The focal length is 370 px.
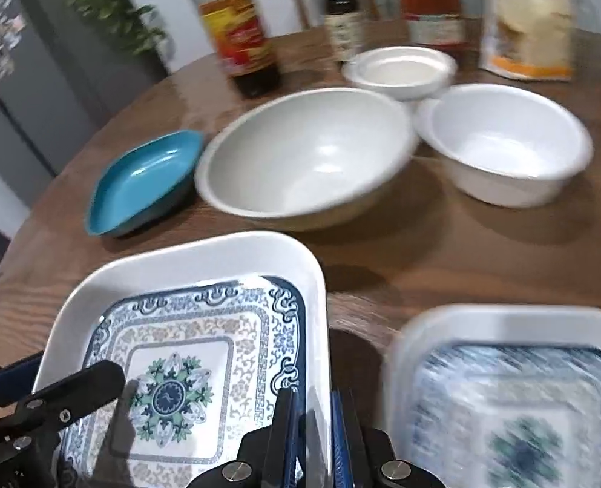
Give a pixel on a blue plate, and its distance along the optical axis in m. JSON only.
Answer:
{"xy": [145, 179], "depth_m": 0.351}

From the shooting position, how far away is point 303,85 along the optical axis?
402 mm

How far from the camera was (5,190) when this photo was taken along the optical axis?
1371 millimetres

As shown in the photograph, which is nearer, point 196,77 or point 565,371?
point 565,371

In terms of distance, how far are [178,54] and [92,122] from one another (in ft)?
1.368

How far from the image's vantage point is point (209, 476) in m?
0.070

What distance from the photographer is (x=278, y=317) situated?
0.155 meters

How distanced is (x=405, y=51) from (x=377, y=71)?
0.107 ft

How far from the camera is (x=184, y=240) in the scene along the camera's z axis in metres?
0.278

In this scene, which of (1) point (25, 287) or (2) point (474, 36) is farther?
(2) point (474, 36)

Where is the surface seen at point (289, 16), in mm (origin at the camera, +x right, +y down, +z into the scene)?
(-47, -847, 1198)

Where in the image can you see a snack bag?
[526,9]

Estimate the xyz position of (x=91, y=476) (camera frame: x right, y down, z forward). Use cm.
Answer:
(-9.7, 10.1, 12.6)

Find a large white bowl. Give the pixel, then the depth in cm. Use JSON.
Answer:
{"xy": [308, 155], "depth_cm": 27.3}

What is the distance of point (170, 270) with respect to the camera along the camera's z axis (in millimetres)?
176

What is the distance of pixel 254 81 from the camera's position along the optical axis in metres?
0.397

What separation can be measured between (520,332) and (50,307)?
0.361 m

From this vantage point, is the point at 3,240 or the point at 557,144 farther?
the point at 3,240

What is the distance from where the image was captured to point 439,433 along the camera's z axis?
140mm

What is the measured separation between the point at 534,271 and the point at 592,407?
84mm
